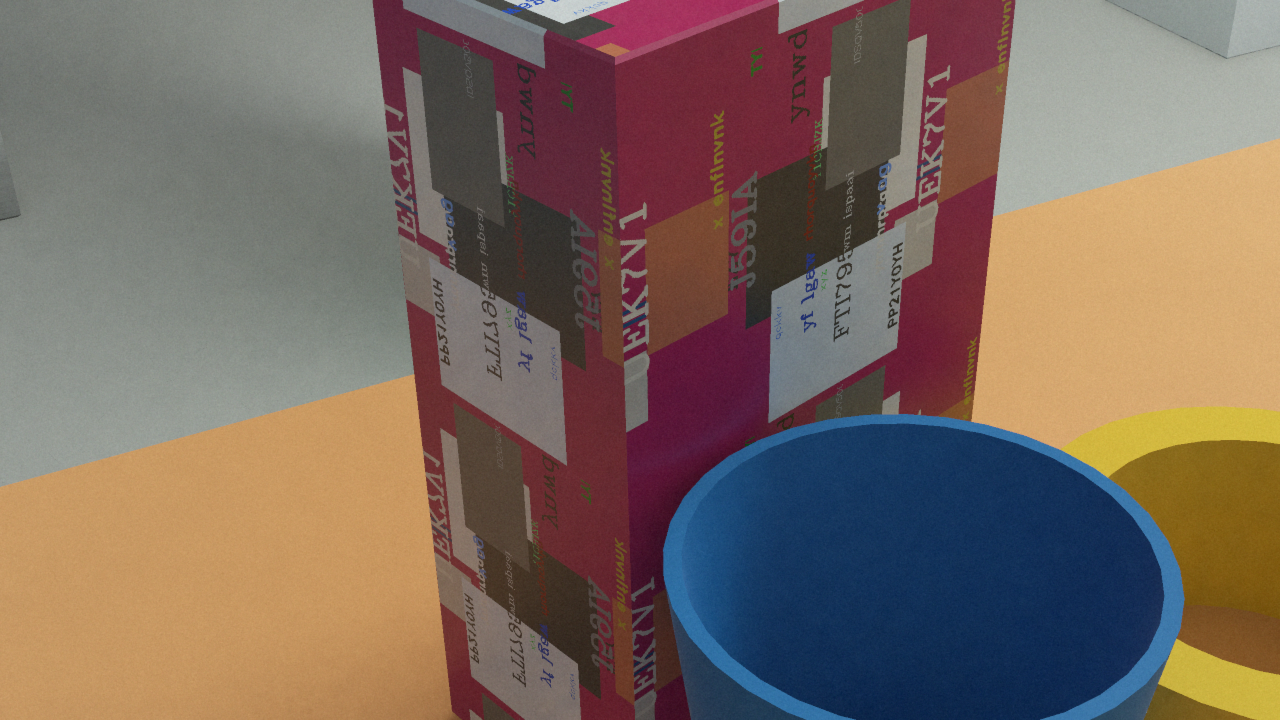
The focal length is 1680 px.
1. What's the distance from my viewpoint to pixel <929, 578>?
Approx. 12.4 in
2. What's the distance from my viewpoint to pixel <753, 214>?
Approx. 10.9 in
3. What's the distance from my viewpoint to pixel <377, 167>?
Approx. 84.4 in
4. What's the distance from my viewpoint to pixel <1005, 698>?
Approx. 12.4 in
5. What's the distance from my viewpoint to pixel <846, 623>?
Approx. 12.6 in
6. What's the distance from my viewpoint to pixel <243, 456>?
Approx. 17.9 in
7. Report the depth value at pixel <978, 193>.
Approx. 12.7 in
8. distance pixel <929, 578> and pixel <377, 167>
Approx. 74.5 in
